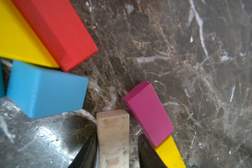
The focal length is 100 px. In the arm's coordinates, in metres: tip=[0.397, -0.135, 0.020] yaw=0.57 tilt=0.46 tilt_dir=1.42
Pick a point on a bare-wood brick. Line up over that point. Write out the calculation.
Bare-wood brick: at (113, 139)
Where the gripper would land: (116, 139)
Offset right in the picture ≈ -0.005 m
Offset up in the picture ≈ 0.005 m
Picture right, in the arm's axes = (cos(yaw), sin(yaw)) = (cos(0.57), sin(0.57)) = (0.842, 0.540)
Picture up, in the arm's axes = (-sin(yaw), cos(yaw)) = (-0.540, 0.842)
Move = offset right × picture right + offset up × picture up = -0.005 × (0.842, 0.540) + 0.005 × (-0.540, 0.842) = (-0.007, 0.002) m
Target = tip + move = (0.397, -0.135) + (-0.007, 0.002) = (0.390, -0.133) m
Length of the move = √((-0.007)² + 0.002²) = 0.007 m
Already lined up (within 0.02 m)? 0.007 < 0.02, so yes
